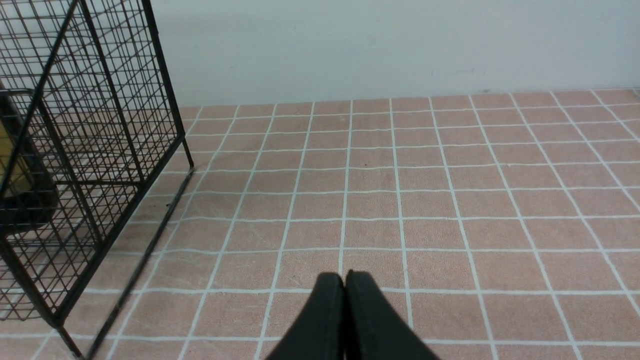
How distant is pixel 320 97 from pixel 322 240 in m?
0.275

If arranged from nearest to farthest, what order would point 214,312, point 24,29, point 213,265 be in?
point 214,312 < point 213,265 < point 24,29

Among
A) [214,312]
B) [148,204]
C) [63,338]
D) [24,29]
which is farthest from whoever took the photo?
[24,29]

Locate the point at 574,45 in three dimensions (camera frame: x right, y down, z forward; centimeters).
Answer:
(29.3, -17.1, 54.5)

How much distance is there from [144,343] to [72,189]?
0.372 feet

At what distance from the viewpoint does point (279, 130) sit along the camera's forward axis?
0.543 meters

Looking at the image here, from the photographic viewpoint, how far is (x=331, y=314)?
91mm

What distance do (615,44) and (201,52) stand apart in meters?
0.501

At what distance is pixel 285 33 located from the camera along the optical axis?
21.69 inches

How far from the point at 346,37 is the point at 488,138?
206mm

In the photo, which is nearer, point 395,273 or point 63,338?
point 63,338

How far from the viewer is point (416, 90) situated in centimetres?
58.8

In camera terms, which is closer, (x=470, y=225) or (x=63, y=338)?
(x=63, y=338)

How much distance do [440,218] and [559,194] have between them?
11.3 centimetres

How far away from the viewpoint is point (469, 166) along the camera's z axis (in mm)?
454

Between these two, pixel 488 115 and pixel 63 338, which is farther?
pixel 488 115

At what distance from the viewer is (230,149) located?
0.513 meters

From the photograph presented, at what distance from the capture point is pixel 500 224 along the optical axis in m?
0.380

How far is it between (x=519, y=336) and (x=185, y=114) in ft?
1.552

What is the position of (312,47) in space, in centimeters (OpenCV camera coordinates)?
(-2.1, -17.4, 55.9)

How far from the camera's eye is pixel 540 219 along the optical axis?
1.256ft

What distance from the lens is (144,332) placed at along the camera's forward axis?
0.312 meters

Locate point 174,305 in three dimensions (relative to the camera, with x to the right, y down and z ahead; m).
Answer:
(-0.112, 0.085, 0.330)
